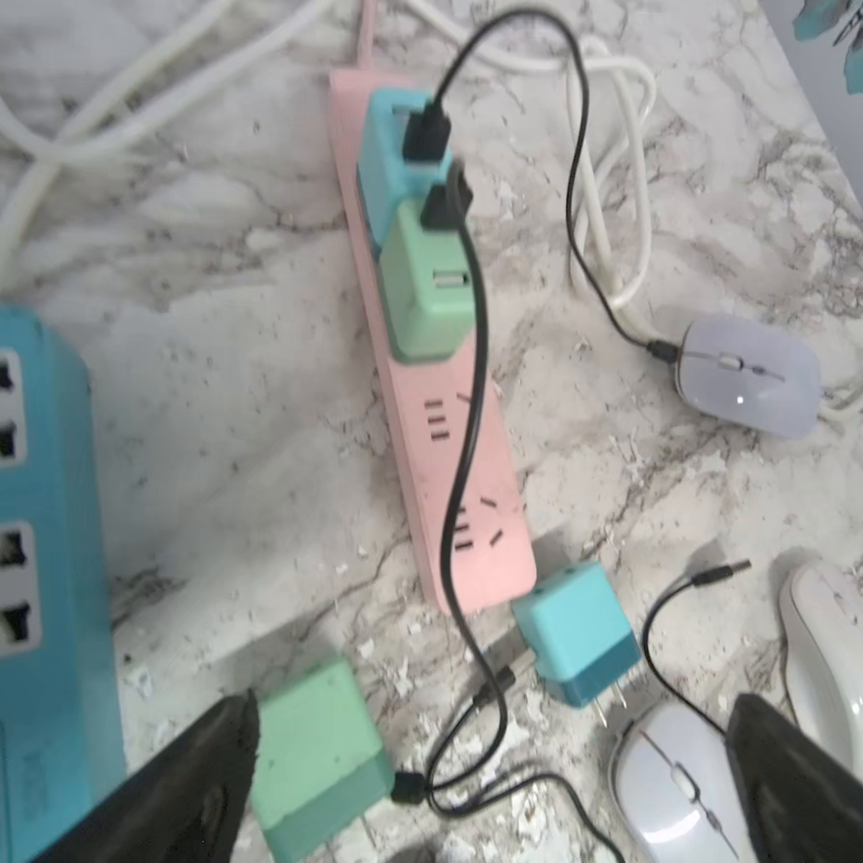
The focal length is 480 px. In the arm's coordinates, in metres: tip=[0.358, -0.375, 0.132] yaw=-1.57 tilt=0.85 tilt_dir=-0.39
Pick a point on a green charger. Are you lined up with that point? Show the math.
Green charger: at (426, 277)
Going straight down, the gripper lands at: (372, 656)
Offset right in the picture: about -0.004 m
Offset up in the picture: about 0.116 m
Picture right, in the arm's axes = (cos(yaw), sin(yaw)) = (cos(-1.57), sin(-1.57)) = (0.001, -1.000)
Picture up, in the arm's axes = (-sin(yaw), cos(yaw)) = (1.000, 0.001)
Move = offset right * picture right + offset up * picture up = -0.004 * (0.001, -1.000) + 0.116 * (1.000, 0.001) = (0.116, 0.004) m
Goal = tip + move = (0.358, -0.375) + (0.116, 0.004) = (0.474, -0.371) m
Length of the move = sqrt(0.116^2 + 0.004^2) = 0.116 m
Lined up (within 0.02 m)? 0.116 >= 0.02, so no
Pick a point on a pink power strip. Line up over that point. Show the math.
Pink power strip: at (421, 390)
Going straight down, the gripper lands at: (372, 656)
Offset right in the picture: about 0.008 m
Offset up in the picture: about 0.097 m
Picture right, in the arm's axes = (cos(yaw), sin(yaw)) = (cos(-1.57), sin(-1.57)) = (0.001, -1.000)
Picture up, in the arm's axes = (-sin(yaw), cos(yaw)) = (1.000, 0.001)
Move = offset right * picture right + offset up * picture up = 0.008 * (0.001, -1.000) + 0.097 * (1.000, 0.001) = (0.097, -0.008) m
Goal = tip + move = (0.358, -0.375) + (0.097, -0.008) = (0.455, -0.383) m
Length of the move = sqrt(0.097^2 + (-0.008)^2) = 0.097 m
Already lined up (within 0.02 m)? 0.097 >= 0.02, so no
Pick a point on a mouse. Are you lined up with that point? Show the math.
Mouse: at (747, 372)
Going straight down, the gripper lands at: (372, 656)
Offset right in the picture: about 0.198 m
Offset up in the picture: about 0.136 m
Picture right, in the arm's axes = (cos(yaw), sin(yaw)) = (cos(-1.57), sin(-1.57)) = (0.001, -1.000)
Picture up, in the arm's axes = (-sin(yaw), cos(yaw)) = (1.000, 0.001)
Move = offset right * picture right + offset up * picture up = 0.198 * (0.001, -1.000) + 0.136 * (1.000, 0.001) = (0.136, -0.198) m
Goal = tip + move = (0.358, -0.375) + (0.136, -0.198) = (0.494, -0.573) m
Length of the move = sqrt(0.136^2 + (-0.198)^2) = 0.240 m
Lined up (within 0.02 m)? 0.240 >= 0.02, so no
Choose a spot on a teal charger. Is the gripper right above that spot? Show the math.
Teal charger: at (580, 636)
Going straight down, the gripper lands at: (372, 656)
Offset right in the picture: about 0.080 m
Offset up in the picture: about 0.007 m
Picture right, in the arm's axes = (cos(yaw), sin(yaw)) = (cos(-1.57), sin(-1.57)) = (0.001, -1.000)
Picture up, in the arm's axes = (-sin(yaw), cos(yaw)) = (1.000, 0.001)
Move = offset right * picture right + offset up * picture up = 0.080 * (0.001, -1.000) + 0.007 * (1.000, 0.001) = (0.007, -0.080) m
Goal = tip + move = (0.358, -0.375) + (0.007, -0.080) = (0.365, -0.455) m
Length of the move = sqrt(0.007^2 + (-0.080)^2) = 0.080 m
Lined up (within 0.02 m)? 0.080 >= 0.02, so no
